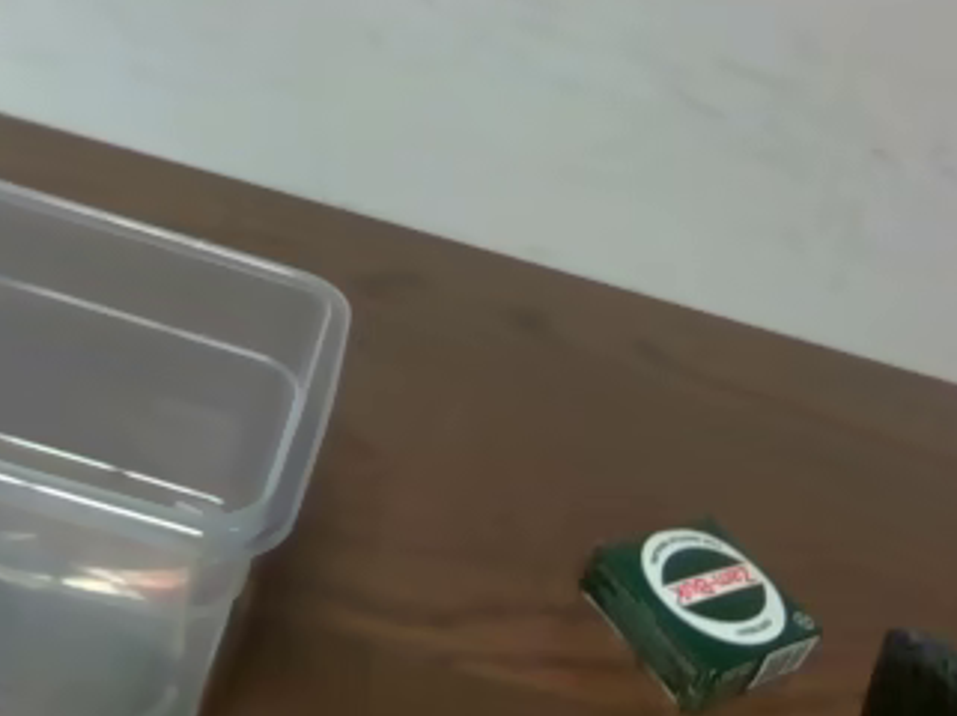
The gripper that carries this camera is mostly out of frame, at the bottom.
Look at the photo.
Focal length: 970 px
<question>How much farther forward along the gripper's axis is the small green box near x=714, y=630 than the fingertips?</question>
<answer>Approximately 19.3 centimeters.</answer>
<question>For alignment with the small green box, is a left correction of the hand required?</question>
<answer>No.</answer>
